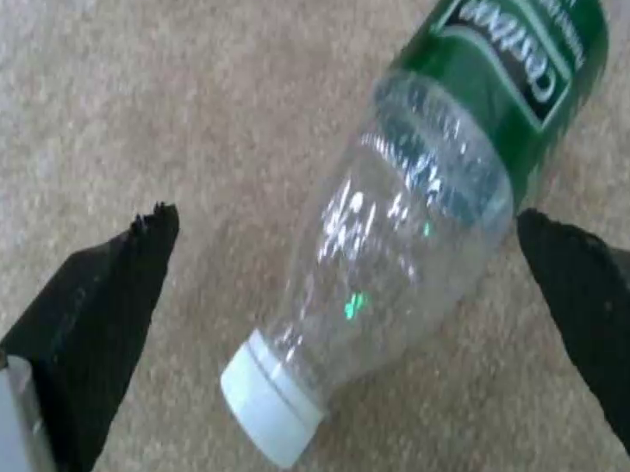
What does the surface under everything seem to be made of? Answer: Carpet-like fabric
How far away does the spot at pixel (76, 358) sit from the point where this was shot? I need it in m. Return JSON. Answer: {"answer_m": 0.075}
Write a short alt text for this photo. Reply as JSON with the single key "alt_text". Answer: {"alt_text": "A clear bottle with a white cap and a green label lies on a beige speckled surface between two black gripper fingers."}
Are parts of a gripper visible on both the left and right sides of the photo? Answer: Yes, a black gripper finger shows on each side.
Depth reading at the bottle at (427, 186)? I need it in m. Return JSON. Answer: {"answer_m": 0.125}
